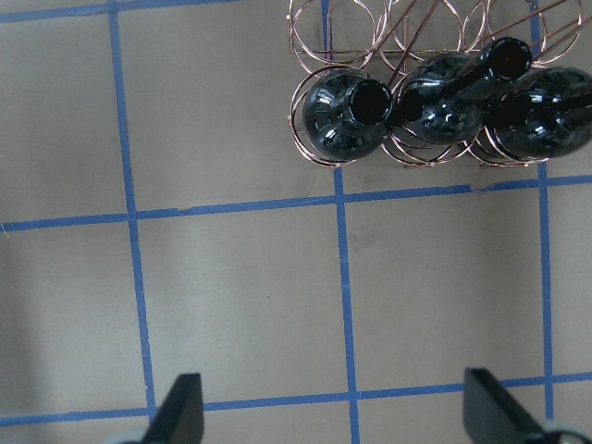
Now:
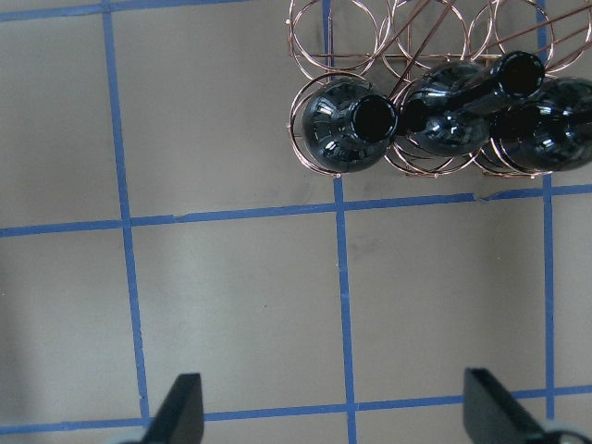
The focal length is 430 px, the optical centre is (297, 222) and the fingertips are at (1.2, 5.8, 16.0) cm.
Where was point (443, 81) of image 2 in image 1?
[437, 71]
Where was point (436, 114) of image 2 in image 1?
[431, 102]
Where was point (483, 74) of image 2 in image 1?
[474, 61]
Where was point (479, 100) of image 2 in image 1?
[472, 87]
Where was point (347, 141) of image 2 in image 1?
[346, 127]
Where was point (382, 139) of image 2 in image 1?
[378, 121]
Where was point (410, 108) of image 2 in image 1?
[406, 99]
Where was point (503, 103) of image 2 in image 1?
[494, 87]
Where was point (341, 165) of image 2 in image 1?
[341, 153]
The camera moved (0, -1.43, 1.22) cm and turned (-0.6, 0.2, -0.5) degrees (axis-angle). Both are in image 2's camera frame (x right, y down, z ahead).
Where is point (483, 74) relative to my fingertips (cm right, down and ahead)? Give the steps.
In image 1: (474, 61)
Lens distortion: small
With the camera's turn undone = (474, 61) rotated by (0.6, -0.2, 0.5) degrees = (474, 58)
Disparity in y = 58 − 74 = -16 px
Pixels from centre = 58 − 222 = -164 px
Depth = (focal length × move down − pixels from centre × move ahead) / disparity = (430 × (-1.43) − (-164) × 1.22) / (-16) = (-614.9 − (-200.08)) / (-16) = -414.82 / (-16) = 25.9 cm
Right of the camera = (x − centre x) × depth / focal length = (483 − 297) × 25.9 / 430 = 11.2 cm
Down from the camera = (y − centre y) × depth / focal length = (74 − 222) × 25.9 / 430 = -8.9 cm
Offset = (right, down, depth) − fingertips = (11.2, -8.9, 25.9) − (1.2, 5.8, 16.0) = (10.0, -14.7, 9.9) cm
Between the fingers? no
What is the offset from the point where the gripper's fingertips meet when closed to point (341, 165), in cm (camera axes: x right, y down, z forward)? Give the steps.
In image 1: (341, 153)
Lens distortion: small
With the camera's turn undone = (341, 153) rotated by (0.6, -0.2, 0.5) degrees = (340, 149)
Disparity in y = 149 − 165 = -16 px
Pixels from centre = 149 − 222 = -73 px
Depth = (focal length × move down − pixels from centre × move ahead) / disparity = (430 × (-1.43) − (-73) × 1.22) / (-16) = (-614.9 − (-89.06)) / (-16) = -525.84 / (-16) = 32.9 cm
Right of the camera = (x − centre x) × depth / focal length = (341 − 297) × 32.9 / 430 = 3.4 cm
Down from the camera = (y − centre y) × depth / focal length = (165 − 222) × 32.9 / 430 = -4.4 cm
Offset = (right, down, depth) − fingertips = (3.4, -4.4, 32.9) − (1.2, 5.8, 16.0) = (2.2, -10.2, 16.9) cm
Between the fingers? no
